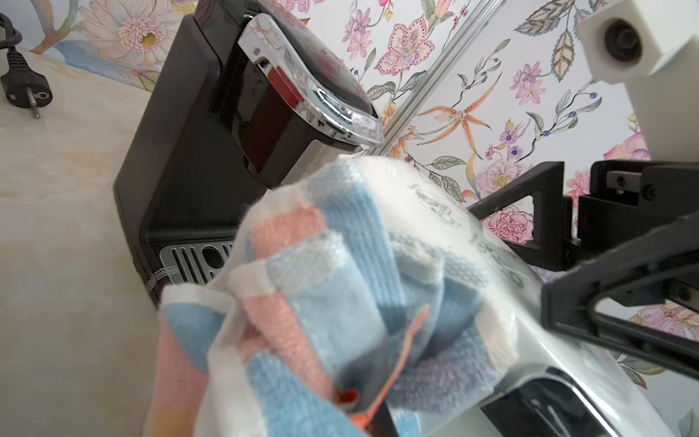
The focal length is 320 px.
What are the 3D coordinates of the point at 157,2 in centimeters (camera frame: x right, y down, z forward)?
(-28.1, -29.6, 44.9)

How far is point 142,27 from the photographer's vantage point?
46.0 cm

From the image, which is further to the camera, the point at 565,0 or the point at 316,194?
the point at 565,0

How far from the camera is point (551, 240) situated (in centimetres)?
19.6

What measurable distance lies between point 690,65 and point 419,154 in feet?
2.643

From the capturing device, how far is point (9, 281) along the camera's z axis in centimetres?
22.0

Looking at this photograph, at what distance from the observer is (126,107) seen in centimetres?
43.5

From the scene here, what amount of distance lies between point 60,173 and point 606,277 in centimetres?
41.7

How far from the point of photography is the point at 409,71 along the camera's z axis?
84.8cm

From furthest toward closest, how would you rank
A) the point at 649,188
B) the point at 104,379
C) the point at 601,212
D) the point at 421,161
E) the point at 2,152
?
1. the point at 421,161
2. the point at 2,152
3. the point at 104,379
4. the point at 601,212
5. the point at 649,188

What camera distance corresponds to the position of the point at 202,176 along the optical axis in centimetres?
28.5

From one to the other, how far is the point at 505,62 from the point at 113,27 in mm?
814

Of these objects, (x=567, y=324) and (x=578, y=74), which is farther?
(x=578, y=74)

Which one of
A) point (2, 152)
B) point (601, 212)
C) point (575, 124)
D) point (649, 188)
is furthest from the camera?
point (575, 124)

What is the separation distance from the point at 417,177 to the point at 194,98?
0.625 feet

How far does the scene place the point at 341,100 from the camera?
202 mm

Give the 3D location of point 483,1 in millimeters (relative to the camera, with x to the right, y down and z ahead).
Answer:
(338, -514, 804)

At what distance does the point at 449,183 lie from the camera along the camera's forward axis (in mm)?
863

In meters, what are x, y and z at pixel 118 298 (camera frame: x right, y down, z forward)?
(-0.193, 0.063, 0.259)

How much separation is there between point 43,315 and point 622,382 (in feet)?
1.096

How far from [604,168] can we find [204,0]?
30.3 centimetres

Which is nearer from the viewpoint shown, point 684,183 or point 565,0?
point 684,183

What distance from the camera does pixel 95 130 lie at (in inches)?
14.52
